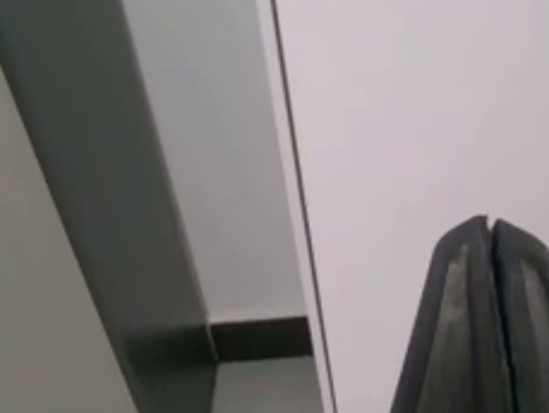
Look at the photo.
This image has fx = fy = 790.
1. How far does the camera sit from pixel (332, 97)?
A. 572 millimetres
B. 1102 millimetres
A
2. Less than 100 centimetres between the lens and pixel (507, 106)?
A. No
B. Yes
B
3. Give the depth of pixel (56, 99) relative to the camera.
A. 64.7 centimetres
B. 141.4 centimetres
A
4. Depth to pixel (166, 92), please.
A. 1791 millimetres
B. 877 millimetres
B
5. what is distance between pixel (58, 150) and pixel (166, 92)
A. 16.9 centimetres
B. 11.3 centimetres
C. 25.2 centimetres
C
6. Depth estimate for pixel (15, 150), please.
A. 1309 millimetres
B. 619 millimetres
B
